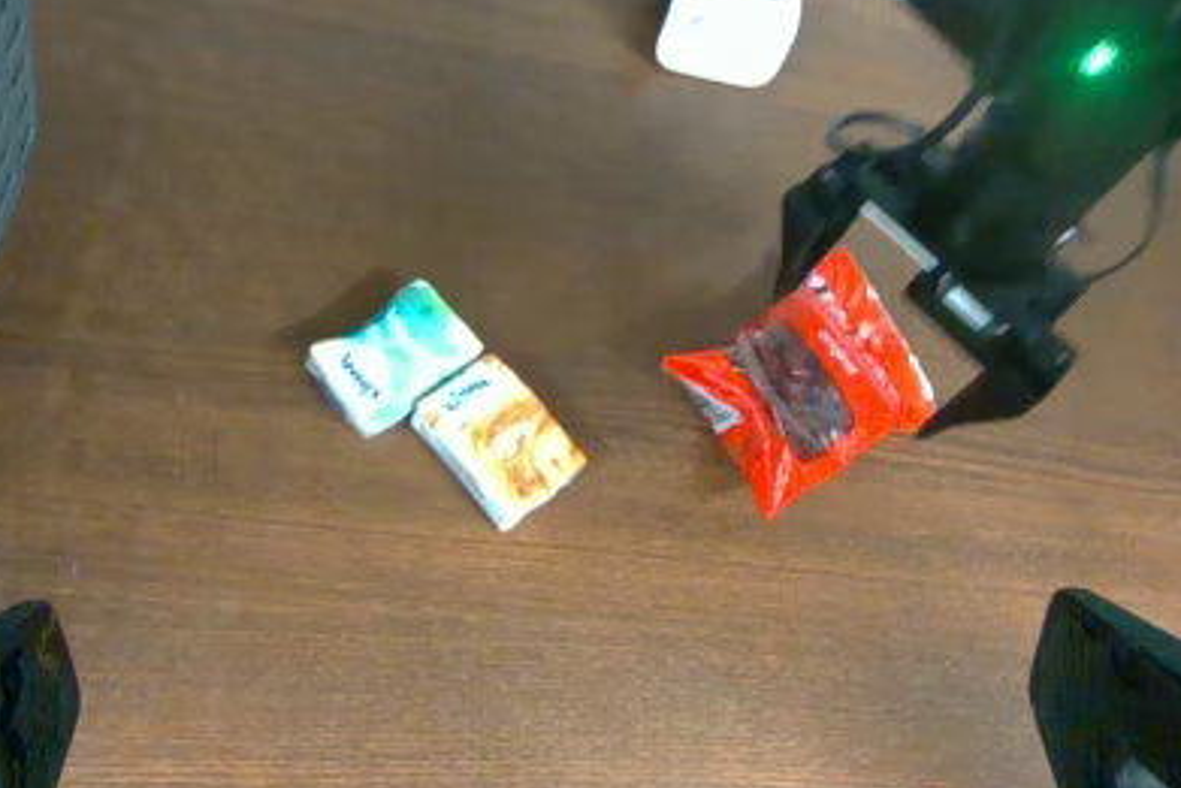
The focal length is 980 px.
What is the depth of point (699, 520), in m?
0.521
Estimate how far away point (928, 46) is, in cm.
78.1
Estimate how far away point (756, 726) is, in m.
0.473
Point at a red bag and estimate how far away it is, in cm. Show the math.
Position in the image: (810, 390)
Edge pixels: (762, 319), (854, 461)
Span in the image = sqrt((854 - 762)^2 + (461 - 319)^2) = 169 px
Physical span ≈ 8.3 cm
Depth = focal length * physical span / span in the image = 980 * 8.3 / 169 = 48.1 cm
